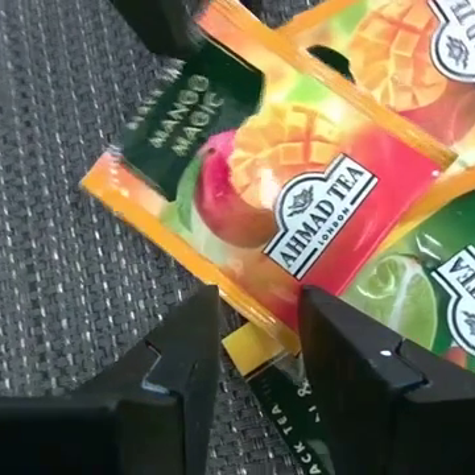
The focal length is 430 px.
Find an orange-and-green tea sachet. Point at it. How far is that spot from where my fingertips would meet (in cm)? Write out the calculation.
Where the fingertips would meet: pixel (268, 306), depth ≈ 10.9 cm
Orange-and-green tea sachet: pixel (265, 172), depth ≈ 11.2 cm
Forward = object depth - fingertip depth = 11.2 - 10.9 = 0.3 cm
Right of the fingertips ≈ 0.0 cm
Down from the fingertips ≈ -3.4 cm
Distance = √(forward² + right² + down²) = √(0.3² + 0.0² + (-3.4)²) = 3.4 cm
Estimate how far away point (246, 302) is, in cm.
11.2
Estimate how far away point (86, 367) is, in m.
0.12
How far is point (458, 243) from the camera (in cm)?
10.4
